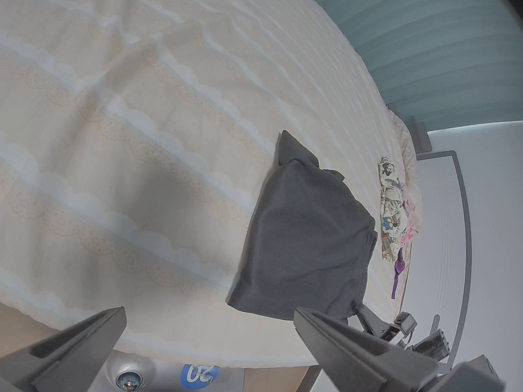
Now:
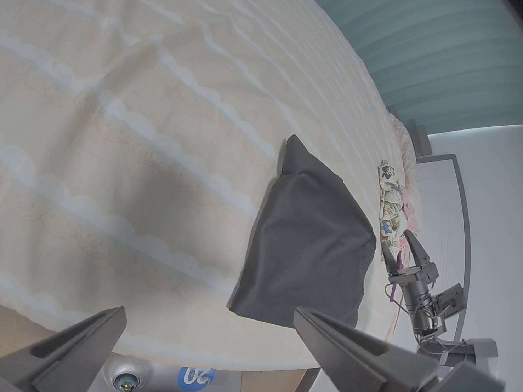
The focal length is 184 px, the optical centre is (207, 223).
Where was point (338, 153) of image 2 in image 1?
[338, 150]
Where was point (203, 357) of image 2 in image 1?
[206, 354]
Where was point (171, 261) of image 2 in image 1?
[174, 258]
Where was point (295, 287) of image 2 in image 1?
[297, 284]
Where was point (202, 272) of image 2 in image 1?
[204, 269]
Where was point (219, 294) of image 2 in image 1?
[222, 291]
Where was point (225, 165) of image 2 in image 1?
[226, 161]
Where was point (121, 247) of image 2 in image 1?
[123, 244]
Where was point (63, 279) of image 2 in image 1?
[66, 277]
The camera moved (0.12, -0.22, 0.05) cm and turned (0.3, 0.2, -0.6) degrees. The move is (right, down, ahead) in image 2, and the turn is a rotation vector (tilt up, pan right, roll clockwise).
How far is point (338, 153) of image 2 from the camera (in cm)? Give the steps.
Match in image 1: (338, 150)
Lens distortion: too large to triangulate
Estimated depth: about 28.8 cm
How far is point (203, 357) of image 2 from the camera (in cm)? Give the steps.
Match in image 1: (206, 354)
Lens distortion: too large to triangulate
Estimated depth: about 15.5 cm
